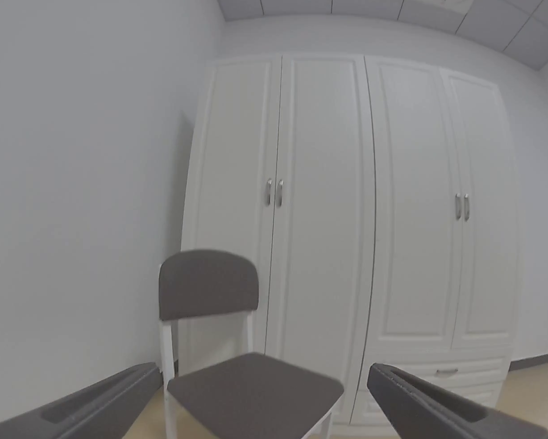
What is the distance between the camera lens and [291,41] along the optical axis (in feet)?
5.71

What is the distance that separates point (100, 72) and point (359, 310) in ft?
4.49

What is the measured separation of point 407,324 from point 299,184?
71.0cm

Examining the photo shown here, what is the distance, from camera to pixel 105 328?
70.9cm

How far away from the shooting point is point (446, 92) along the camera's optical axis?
0.92 metres

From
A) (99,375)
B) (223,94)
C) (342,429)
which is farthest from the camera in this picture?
(223,94)

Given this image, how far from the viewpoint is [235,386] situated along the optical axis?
19.80 inches

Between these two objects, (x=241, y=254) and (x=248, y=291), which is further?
(x=241, y=254)

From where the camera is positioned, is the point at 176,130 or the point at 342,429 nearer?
the point at 342,429

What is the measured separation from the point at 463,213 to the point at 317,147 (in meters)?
0.68

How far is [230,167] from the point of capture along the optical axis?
3.226ft

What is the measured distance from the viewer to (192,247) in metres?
0.94

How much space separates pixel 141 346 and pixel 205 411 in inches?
29.13

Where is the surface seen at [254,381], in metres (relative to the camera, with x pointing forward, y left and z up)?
(0.543, 0.050, -0.444)

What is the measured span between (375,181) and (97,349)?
4.184 ft

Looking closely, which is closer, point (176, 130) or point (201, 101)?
point (201, 101)

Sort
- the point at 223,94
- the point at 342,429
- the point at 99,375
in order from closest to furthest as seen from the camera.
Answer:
the point at 99,375, the point at 342,429, the point at 223,94

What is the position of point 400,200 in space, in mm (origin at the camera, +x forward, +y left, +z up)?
(873, -504, 87)

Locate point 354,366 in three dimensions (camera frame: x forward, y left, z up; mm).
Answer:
(786, -331, -578)

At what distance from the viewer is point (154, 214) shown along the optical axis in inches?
42.70

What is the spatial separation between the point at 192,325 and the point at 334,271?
63.9 cm

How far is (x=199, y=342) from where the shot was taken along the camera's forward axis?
2.857 ft

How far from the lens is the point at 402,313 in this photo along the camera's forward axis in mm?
800
